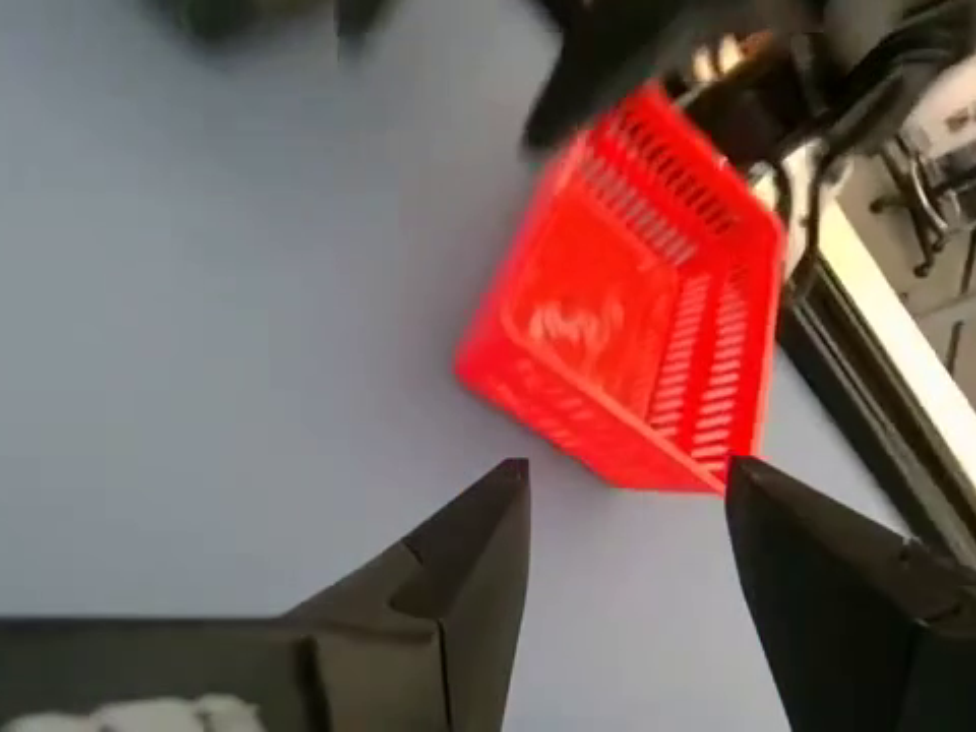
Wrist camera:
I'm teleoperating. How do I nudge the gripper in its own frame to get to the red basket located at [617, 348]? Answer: 1.4 cm to the right, 3.9 cm down and 18.5 cm forward
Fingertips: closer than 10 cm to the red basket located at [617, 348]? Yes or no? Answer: no
